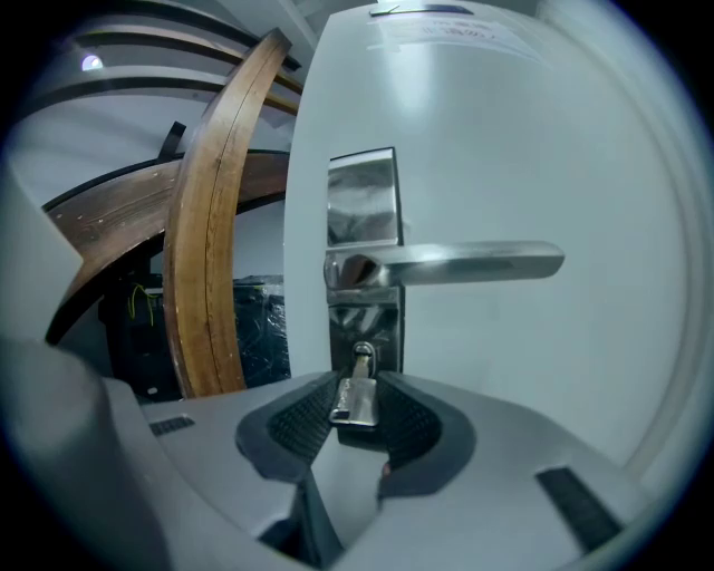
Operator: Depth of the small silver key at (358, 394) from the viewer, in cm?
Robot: 10.1
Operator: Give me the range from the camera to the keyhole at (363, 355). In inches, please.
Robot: 5.7
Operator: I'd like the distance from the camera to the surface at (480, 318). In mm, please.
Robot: 121
